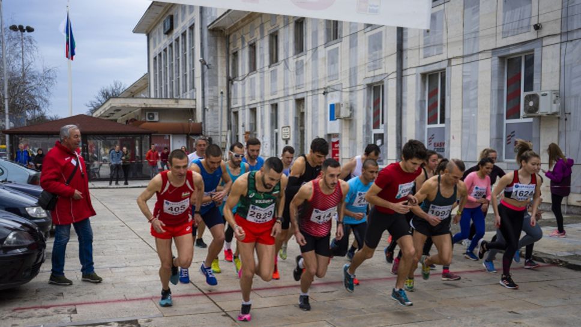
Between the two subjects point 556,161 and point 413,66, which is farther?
point 413,66

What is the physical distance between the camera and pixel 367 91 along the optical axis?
20281 millimetres

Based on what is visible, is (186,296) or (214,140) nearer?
(186,296)

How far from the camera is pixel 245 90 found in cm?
3250

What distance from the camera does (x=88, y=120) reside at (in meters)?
28.7

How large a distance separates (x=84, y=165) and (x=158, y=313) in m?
2.50

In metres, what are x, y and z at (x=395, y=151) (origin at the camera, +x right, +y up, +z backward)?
(3.61, 0.41, -18.52)

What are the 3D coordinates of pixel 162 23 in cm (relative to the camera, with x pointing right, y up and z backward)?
(-1165, 1277, -4916)

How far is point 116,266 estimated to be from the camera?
8.16m

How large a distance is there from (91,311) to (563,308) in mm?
5297

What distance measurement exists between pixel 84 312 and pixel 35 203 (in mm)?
3976

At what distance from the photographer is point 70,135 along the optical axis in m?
6.88

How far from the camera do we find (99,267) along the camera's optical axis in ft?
26.5

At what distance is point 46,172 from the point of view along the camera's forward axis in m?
6.77

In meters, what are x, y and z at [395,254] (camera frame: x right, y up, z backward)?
(1.85, -1.60, -9.51)

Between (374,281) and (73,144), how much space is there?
439cm

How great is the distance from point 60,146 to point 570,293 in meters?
6.78

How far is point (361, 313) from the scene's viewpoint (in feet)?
19.5

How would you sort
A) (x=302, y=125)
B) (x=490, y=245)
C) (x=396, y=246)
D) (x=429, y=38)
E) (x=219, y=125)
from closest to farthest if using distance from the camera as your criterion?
(x=490, y=245)
(x=396, y=246)
(x=429, y=38)
(x=302, y=125)
(x=219, y=125)

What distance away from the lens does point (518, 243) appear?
7902 millimetres

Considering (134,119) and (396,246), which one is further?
(134,119)

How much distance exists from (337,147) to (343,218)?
1526 cm

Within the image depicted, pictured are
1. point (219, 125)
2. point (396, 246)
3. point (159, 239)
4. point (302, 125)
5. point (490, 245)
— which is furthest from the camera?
point (219, 125)
